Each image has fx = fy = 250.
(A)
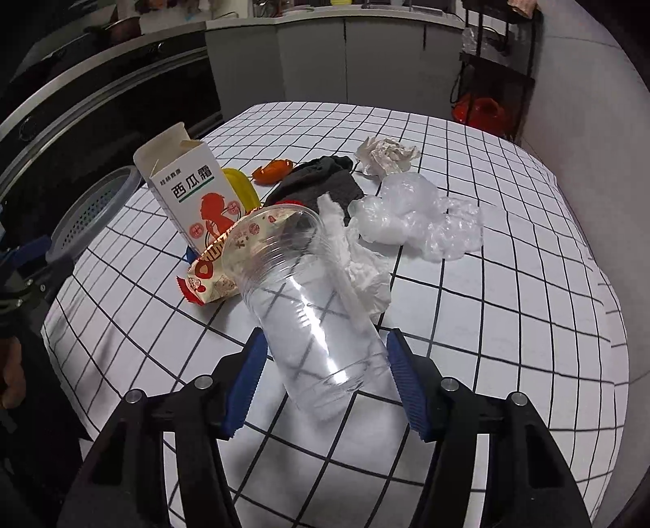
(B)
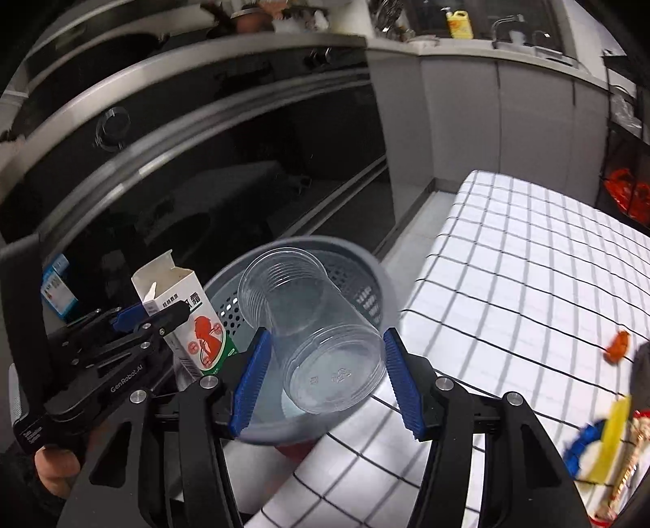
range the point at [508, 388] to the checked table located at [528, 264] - 7 in
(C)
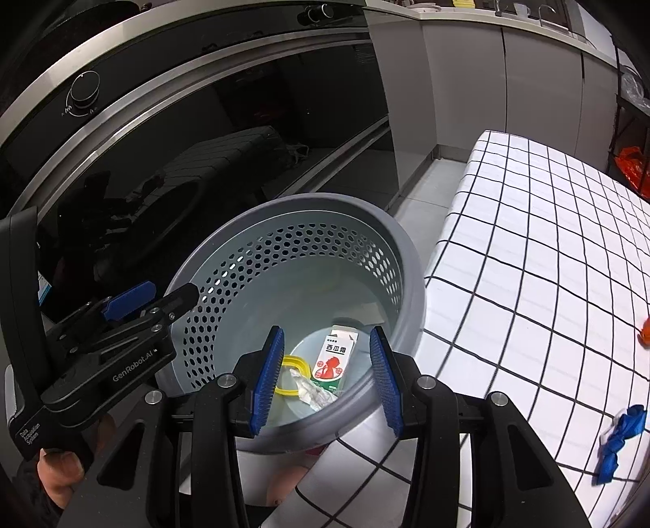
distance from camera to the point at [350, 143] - 22 in
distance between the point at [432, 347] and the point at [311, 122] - 18 in
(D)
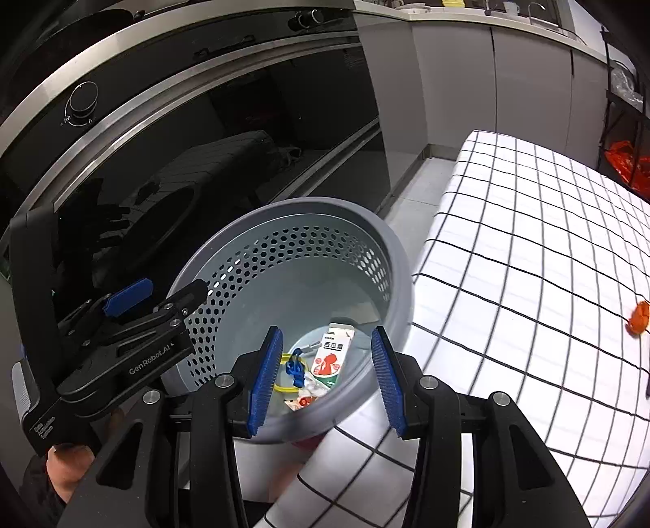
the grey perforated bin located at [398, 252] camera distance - 8 in
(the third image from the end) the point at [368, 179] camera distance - 27 in
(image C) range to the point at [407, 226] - 34 in
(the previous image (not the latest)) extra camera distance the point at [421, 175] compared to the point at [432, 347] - 34 in
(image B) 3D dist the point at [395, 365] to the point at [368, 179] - 27 in
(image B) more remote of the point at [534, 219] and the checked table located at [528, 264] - The point at [534, 219]
